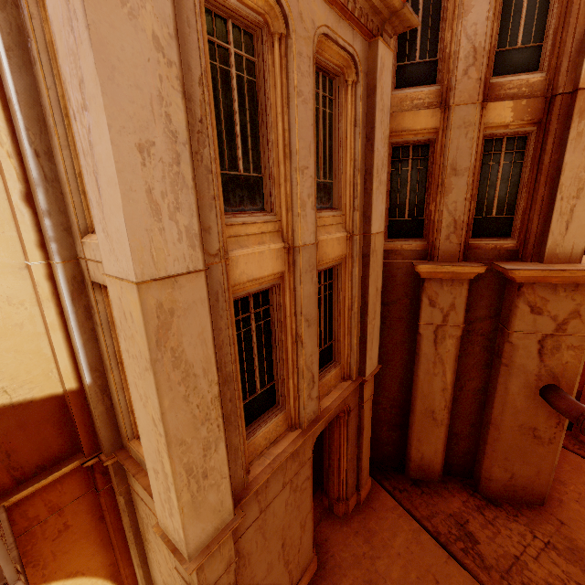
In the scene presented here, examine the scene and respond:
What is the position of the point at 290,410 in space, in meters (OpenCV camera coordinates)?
(-0.05, 2.44, 6.02)

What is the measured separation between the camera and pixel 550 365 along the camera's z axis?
7863 millimetres

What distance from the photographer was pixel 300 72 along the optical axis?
14.9 ft

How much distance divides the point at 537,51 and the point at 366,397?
9.50 meters

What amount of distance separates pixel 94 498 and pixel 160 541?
174 cm

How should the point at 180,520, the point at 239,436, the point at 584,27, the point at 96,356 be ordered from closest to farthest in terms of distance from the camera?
the point at 180,520
the point at 239,436
the point at 96,356
the point at 584,27

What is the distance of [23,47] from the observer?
4.02 meters

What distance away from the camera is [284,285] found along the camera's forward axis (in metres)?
5.28

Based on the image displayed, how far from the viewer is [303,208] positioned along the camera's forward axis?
5102 mm

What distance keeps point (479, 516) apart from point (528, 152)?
10.4m

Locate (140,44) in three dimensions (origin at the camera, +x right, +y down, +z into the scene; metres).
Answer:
(-1.35, -2.20, 2.60)

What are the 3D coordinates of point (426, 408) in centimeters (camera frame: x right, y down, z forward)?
(426, 368, 931)

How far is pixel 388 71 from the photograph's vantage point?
21.0 feet

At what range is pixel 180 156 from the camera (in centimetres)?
303

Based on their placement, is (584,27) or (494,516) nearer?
(584,27)

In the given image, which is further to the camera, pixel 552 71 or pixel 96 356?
pixel 552 71

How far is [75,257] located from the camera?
4836 millimetres

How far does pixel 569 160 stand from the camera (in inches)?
265

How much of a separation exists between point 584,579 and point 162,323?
11792mm

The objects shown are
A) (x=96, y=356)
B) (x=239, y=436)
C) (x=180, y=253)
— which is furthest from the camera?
(x=96, y=356)

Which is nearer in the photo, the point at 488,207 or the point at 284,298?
the point at 284,298

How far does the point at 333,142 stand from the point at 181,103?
4.11 metres

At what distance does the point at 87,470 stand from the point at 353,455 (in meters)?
6.70
